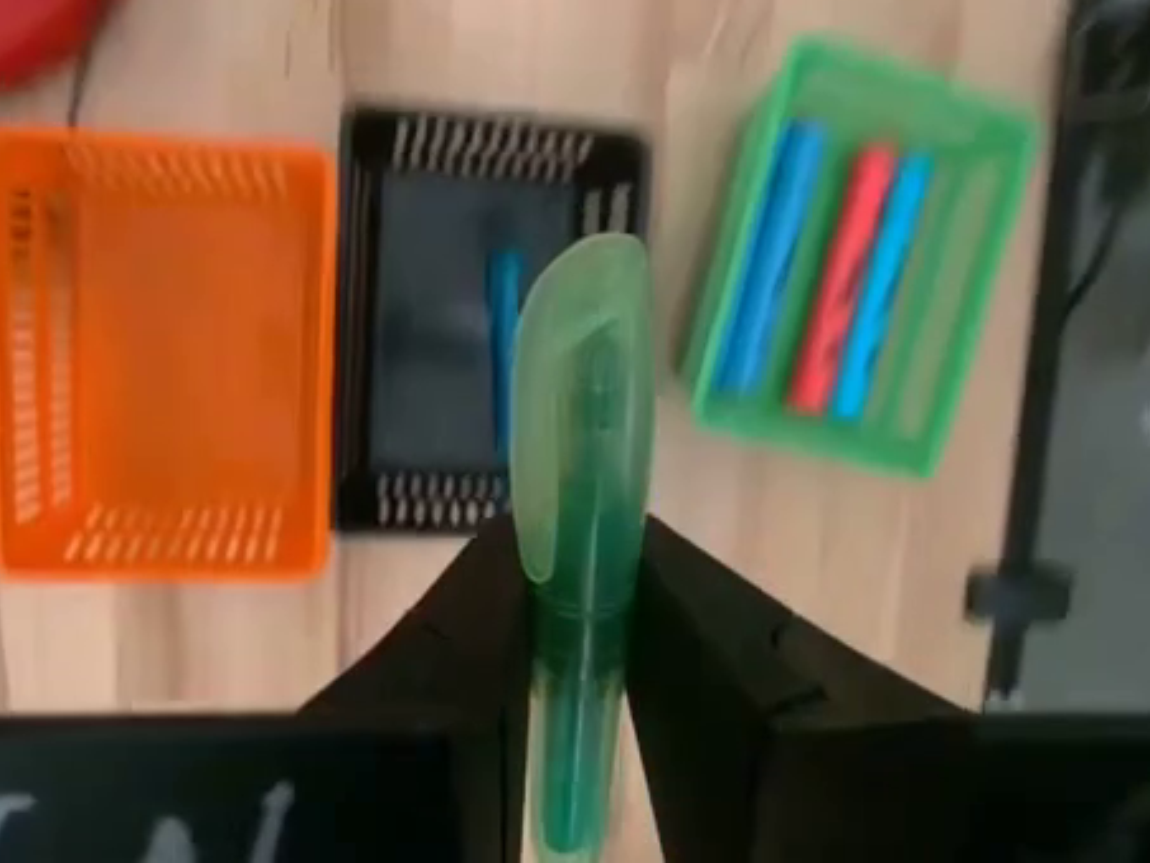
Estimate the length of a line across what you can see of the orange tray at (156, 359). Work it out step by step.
Actual size ≈ 15.2 cm
Opposite edges: (149, 582), (157, 135)
Apparent size = √((157 - 149)² + (582 - 135)²) = 447 px
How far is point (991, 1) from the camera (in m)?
0.375
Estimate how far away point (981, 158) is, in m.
0.344
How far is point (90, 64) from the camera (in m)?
0.311
